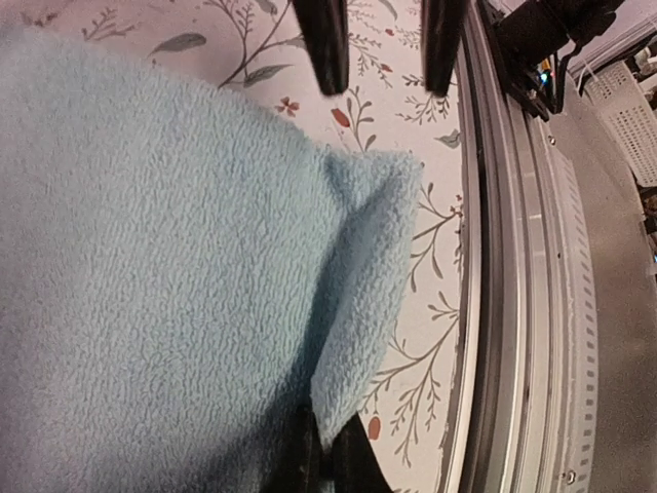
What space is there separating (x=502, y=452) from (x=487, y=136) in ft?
0.673

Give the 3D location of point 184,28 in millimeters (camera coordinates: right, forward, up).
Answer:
(-63, 127, 95)

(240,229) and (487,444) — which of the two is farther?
(487,444)

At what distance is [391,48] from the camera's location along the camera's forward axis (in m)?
0.194

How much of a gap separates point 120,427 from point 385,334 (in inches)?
2.98

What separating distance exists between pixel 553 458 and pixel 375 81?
0.242 m

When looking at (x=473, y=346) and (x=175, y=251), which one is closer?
(x=175, y=251)

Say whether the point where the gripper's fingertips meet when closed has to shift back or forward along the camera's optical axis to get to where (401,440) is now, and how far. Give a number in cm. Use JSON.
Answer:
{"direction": "forward", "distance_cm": 2.1}

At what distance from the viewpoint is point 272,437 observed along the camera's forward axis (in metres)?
0.086

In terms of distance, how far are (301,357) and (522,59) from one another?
360 millimetres

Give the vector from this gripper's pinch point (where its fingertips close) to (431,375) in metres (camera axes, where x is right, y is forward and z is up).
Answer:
(0.042, 0.036, -0.002)

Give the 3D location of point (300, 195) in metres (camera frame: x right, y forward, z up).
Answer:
(-0.008, 0.112, 0.015)

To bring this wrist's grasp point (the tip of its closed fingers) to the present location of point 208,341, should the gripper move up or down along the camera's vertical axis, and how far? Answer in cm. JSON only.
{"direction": "up", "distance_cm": 2.6}

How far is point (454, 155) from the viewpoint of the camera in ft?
0.604

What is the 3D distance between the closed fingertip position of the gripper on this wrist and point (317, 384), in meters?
0.014

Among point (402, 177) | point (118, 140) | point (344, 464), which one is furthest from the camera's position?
point (402, 177)

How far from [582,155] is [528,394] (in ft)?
1.042

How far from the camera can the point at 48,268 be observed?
0.069 meters

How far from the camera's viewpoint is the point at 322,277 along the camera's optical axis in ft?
0.354

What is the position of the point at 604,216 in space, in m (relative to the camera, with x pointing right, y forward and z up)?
(0.314, 0.307, 0.029)

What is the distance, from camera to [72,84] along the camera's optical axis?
0.083m

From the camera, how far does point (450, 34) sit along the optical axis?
0.228ft

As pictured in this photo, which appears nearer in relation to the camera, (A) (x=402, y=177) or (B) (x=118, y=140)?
(B) (x=118, y=140)

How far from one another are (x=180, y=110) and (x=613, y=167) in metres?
0.612

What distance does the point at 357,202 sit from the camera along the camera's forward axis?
0.381 feet

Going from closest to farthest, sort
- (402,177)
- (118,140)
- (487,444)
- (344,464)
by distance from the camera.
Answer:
(344,464) → (118,140) → (402,177) → (487,444)

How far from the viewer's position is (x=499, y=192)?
208 mm
